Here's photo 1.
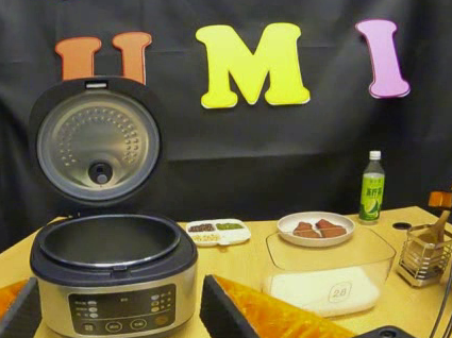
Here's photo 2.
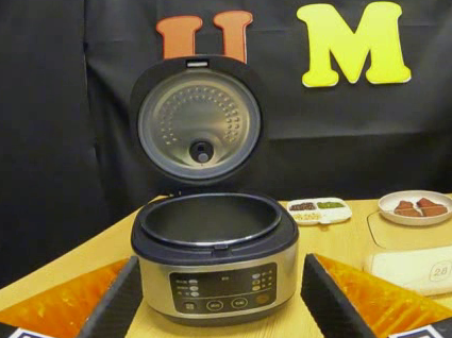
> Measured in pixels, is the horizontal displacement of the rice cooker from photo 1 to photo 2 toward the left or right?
right
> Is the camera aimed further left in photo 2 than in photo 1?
yes
